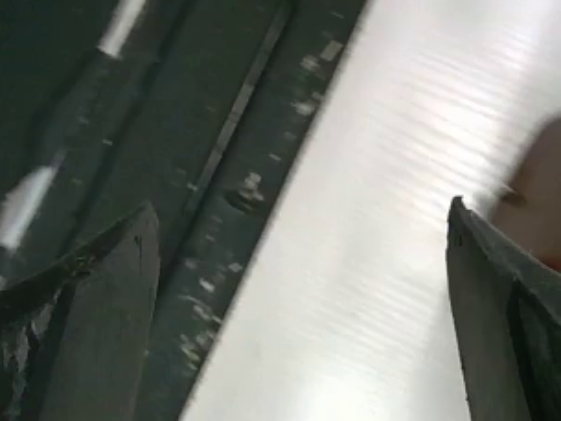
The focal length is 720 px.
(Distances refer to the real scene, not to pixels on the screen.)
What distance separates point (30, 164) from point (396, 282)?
6.75 inches

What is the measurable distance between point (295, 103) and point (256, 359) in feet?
0.387

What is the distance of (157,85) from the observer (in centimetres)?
33.3

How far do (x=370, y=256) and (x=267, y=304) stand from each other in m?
0.050

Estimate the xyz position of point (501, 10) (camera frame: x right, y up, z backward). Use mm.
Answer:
(106, 96, -332)

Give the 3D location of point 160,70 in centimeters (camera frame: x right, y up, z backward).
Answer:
(-5.5, 6.5, -33.4)

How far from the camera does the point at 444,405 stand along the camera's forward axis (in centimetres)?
32.0

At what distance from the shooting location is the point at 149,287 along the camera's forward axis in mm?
144

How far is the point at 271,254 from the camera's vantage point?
326 mm

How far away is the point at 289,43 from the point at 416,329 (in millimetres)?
145

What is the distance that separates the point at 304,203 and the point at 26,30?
0.494ft

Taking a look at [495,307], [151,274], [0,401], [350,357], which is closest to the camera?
[0,401]

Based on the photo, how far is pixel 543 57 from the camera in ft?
1.083

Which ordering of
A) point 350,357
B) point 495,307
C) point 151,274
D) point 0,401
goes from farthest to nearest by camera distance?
1. point 350,357
2. point 151,274
3. point 495,307
4. point 0,401

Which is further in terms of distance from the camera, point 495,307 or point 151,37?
point 151,37

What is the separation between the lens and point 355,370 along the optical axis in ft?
1.055

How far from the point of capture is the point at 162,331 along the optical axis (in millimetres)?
337

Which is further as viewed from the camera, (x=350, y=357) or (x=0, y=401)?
(x=350, y=357)

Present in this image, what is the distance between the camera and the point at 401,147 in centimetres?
32.9

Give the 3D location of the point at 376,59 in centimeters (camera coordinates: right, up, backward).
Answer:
(4.5, 7.1, -33.2)

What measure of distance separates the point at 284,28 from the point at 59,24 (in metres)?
0.104

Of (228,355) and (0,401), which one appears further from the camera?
(228,355)

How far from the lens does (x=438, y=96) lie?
0.330m
